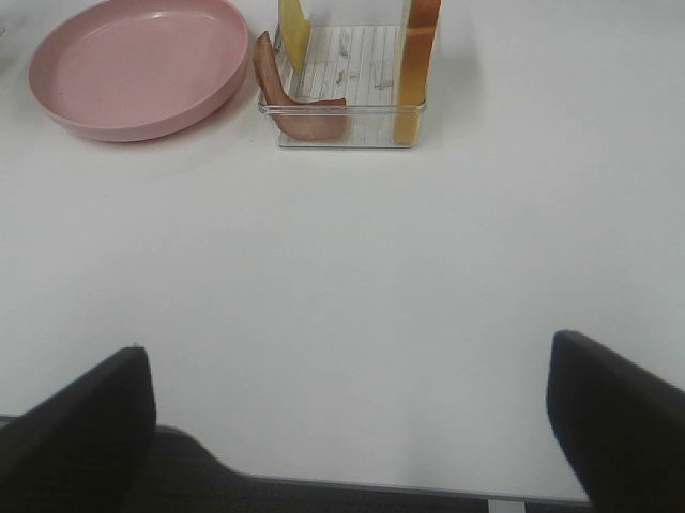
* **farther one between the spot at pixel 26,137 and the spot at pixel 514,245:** The spot at pixel 26,137.
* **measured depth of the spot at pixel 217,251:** 39.6 centimetres.
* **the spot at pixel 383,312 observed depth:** 35.9 centimetres.
